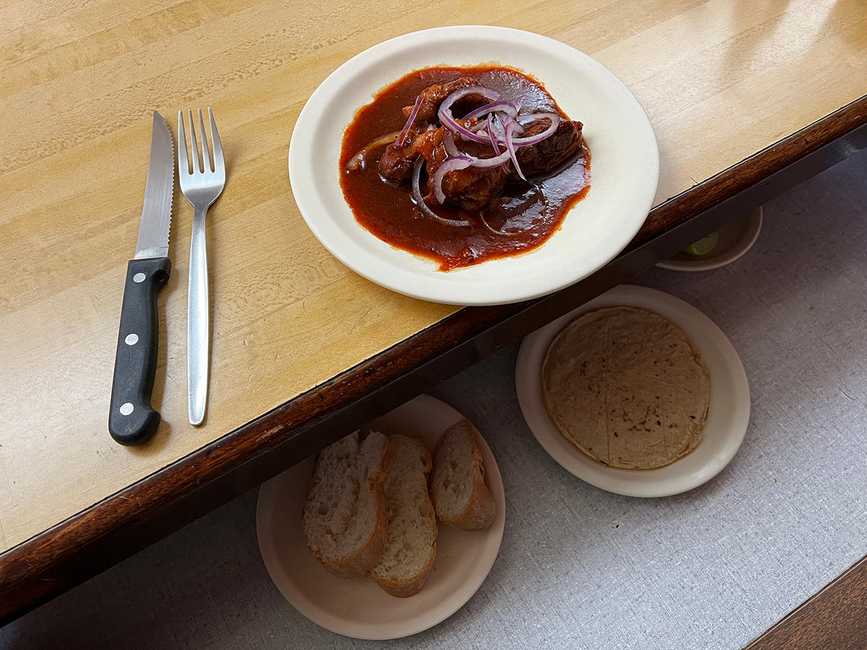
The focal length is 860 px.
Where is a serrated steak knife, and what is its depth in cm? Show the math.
Position in the image: (145, 301)
Edges: (127, 443), (163, 119)
Size in the image = √((163 − 127)² + (443 − 119)²) = 326 px
Physical size ≈ 18.7 cm
Distance = focal length × physical size ÷ size in the image = 860 × 18.7 ÷ 326 = 49.3 cm
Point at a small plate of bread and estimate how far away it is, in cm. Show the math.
Position in the image: (387, 523)
Edges: (283, 592), (493, 454)
Size in the image = √((493 − 283)² + (592 − 454)²) = 251 px
Physical size ≈ 18.7 cm
Distance = focal length × physical size ÷ size in the image = 860 × 18.7 ÷ 251 = 64.1 cm
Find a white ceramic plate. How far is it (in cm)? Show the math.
Position in the image: (507, 276)
Edges: (288, 161), (658, 169)
Size in the image = √((658 − 288)² + (169 − 161)²) = 370 px
Physical size ≈ 22.6 cm
Distance = focal length × physical size ÷ size in the image = 860 × 22.6 ÷ 370 = 52.5 cm
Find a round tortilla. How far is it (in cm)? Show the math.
Position in the image: (626, 388)
Edges: (557, 335), (698, 442)
Size in the image = √((698 − 557)² + (442 − 335)²) = 177 px
Physical size ≈ 14.6 cm
Distance = focal length × physical size ÷ size in the image = 860 × 14.6 ÷ 177 = 70.9 cm
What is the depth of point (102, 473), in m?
0.458
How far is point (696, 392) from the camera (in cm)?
69.9
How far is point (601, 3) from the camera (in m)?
0.650
